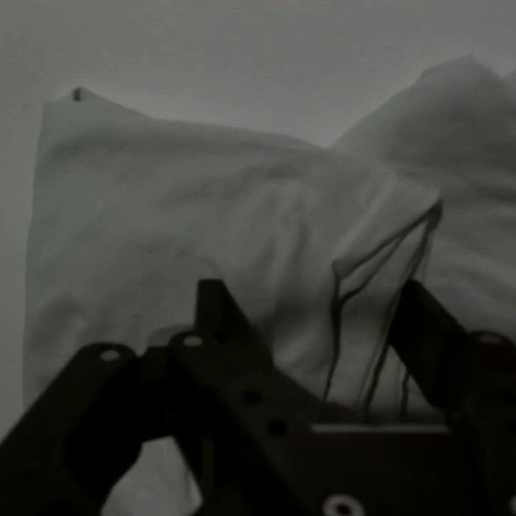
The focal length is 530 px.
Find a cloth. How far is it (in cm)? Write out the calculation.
Pixel: (178, 203)
Endpoints: (28, 244), (404, 281)
Size in pixels = √((404 − 28)² + (281 − 244)²) = 378 px
True size ≈ 14.3 cm
Distance = focal length × true size ÷ size in pixels = 530 × 14.3 ÷ 378 = 20.1 cm
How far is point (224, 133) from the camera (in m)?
0.179
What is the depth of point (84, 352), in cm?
11.9
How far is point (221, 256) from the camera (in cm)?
17.8
